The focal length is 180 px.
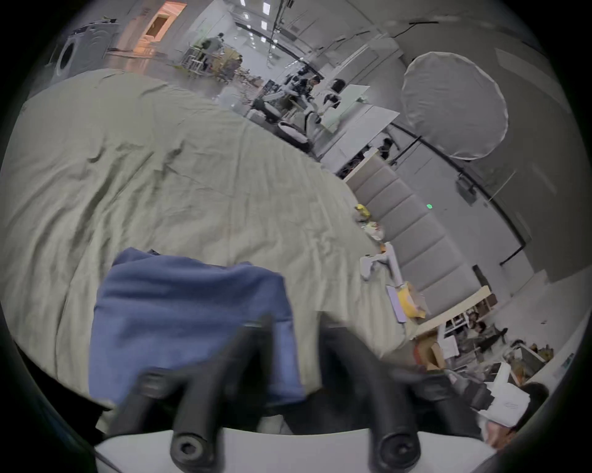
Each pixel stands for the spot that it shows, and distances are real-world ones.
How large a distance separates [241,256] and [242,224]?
0.072 m

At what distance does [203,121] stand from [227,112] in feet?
1.033

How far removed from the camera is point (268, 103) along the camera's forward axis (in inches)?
119.43

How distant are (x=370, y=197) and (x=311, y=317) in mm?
998

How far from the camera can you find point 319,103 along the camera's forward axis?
225.2cm

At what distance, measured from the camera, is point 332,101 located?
84.46 inches

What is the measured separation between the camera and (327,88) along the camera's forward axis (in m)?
2.133

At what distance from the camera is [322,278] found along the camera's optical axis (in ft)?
1.274

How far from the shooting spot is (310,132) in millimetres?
2663

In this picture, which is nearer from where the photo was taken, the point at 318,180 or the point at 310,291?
the point at 310,291

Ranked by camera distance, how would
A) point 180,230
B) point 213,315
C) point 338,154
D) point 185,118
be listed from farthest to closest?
1. point 338,154
2. point 185,118
3. point 180,230
4. point 213,315

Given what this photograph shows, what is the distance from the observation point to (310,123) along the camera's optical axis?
8.269 ft

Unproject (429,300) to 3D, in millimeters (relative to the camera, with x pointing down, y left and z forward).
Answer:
(296, -626, 634)

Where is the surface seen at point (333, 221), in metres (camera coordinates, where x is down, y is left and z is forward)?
(-0.058, -0.135, 0.635)

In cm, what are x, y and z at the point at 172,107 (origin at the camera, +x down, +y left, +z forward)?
(-45.7, 43.6, 39.9)

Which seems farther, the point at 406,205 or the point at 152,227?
the point at 406,205

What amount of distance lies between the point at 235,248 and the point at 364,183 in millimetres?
1123

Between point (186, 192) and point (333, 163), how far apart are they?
3198 millimetres

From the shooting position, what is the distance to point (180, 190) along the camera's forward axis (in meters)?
0.263

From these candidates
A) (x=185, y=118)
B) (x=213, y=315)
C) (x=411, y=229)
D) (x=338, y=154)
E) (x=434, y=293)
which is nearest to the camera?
(x=213, y=315)

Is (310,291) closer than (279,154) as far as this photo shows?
Yes

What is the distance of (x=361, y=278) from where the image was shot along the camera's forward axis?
51.6 cm

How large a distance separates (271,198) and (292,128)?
8.814 ft
